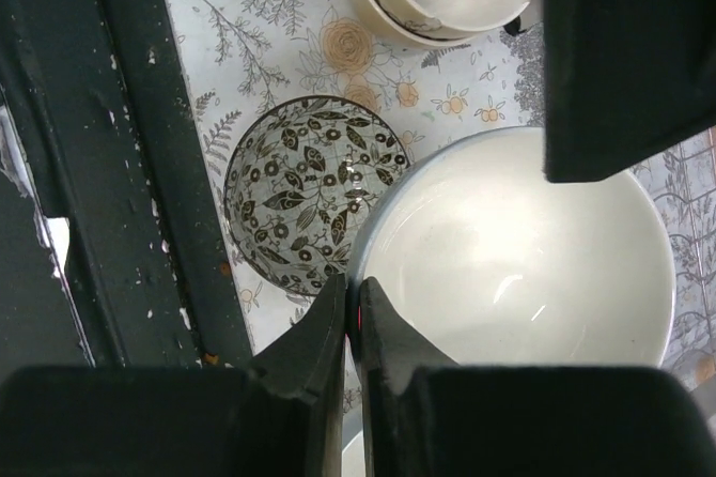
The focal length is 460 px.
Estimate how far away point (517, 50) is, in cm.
38.5
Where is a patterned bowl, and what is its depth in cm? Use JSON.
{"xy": [306, 134], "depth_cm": 27.6}
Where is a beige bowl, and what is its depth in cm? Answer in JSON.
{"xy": [375, 19], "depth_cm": 28.8}
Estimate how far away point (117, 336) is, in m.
0.283
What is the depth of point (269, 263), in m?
0.272
